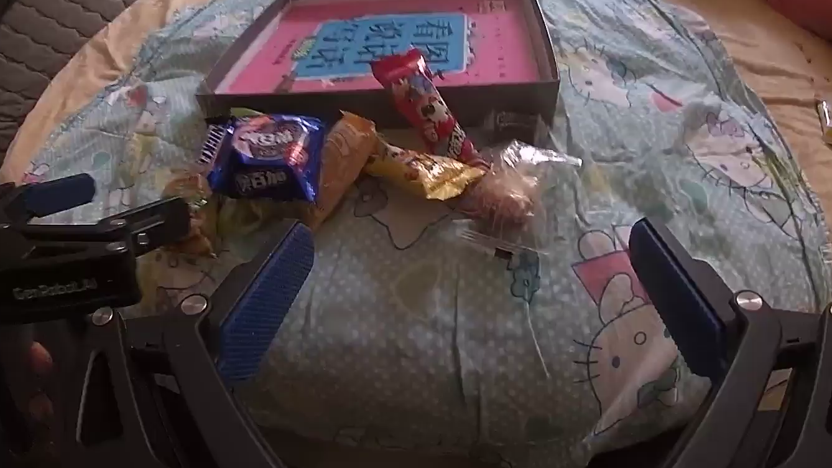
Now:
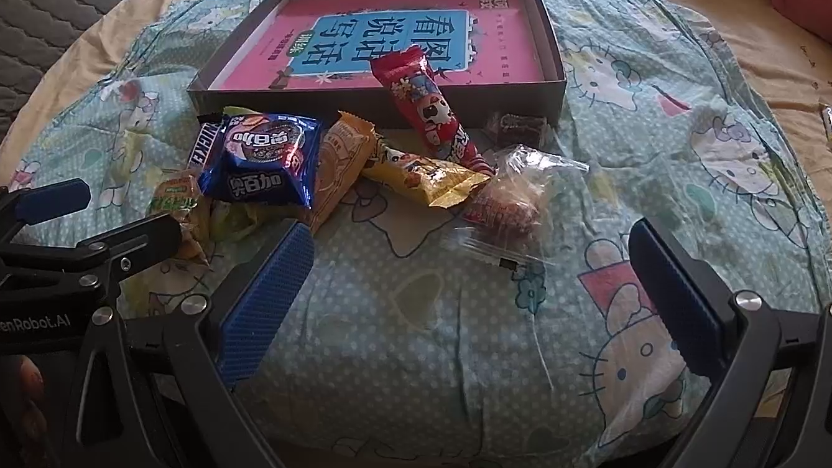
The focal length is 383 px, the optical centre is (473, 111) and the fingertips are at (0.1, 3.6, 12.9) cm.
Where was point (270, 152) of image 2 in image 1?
[275, 151]
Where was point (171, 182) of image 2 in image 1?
[180, 180]
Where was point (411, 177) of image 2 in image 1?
[410, 172]
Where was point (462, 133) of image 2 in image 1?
[459, 130]
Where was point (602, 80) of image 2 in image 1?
[597, 79]
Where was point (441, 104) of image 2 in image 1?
[438, 103]
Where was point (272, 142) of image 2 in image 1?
[277, 141]
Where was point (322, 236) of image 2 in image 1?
[325, 230]
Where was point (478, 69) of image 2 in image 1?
[476, 70]
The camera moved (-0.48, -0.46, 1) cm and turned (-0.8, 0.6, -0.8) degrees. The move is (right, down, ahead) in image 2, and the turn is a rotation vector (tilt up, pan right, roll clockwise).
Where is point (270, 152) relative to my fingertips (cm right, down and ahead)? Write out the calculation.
Same point in image 1: (275, 151)
Lens distortion: too large to triangulate
Depth by eye ≈ 19.1 cm
Right of the camera ≈ -11.3 cm
Down from the camera ≈ 2.3 cm
From the fingertips = (right, down, depth) - fingertips = (-11.3, 2.3, 19.1) - (0.1, 3.6, 12.9) = (-11.4, -1.3, 6.2) cm
Would the fingertips close on that exact spot? no
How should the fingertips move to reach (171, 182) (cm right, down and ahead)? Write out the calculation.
Same point in image 1: (180, 180)
Lens distortion: too large to triangulate
Depth by eye ≈ 18.6 cm
Right of the camera ≈ -19.4 cm
Down from the camera ≈ 4.5 cm
From the fingertips = (right, down, depth) - fingertips = (-19.4, 4.5, 18.6) - (0.1, 3.6, 12.9) = (-19.5, 0.9, 5.7) cm
Would the fingertips close on that exact spot? no
